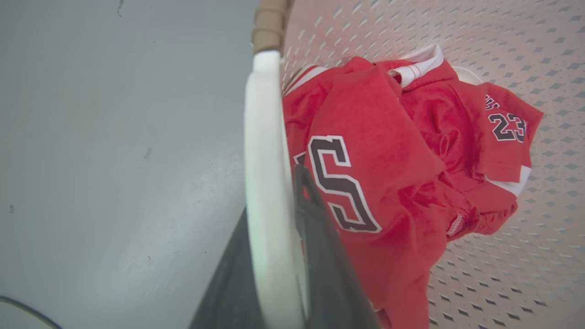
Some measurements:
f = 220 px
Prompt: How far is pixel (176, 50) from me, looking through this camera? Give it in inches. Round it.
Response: About 16 in.

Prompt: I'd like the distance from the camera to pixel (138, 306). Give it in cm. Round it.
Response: About 36 cm.

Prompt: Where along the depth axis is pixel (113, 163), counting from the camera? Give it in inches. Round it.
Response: About 15 in.

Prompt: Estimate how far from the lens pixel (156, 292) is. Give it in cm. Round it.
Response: About 37 cm.

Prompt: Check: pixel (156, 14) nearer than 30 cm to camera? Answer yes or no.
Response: No.

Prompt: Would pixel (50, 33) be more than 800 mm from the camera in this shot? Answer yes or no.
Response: No.

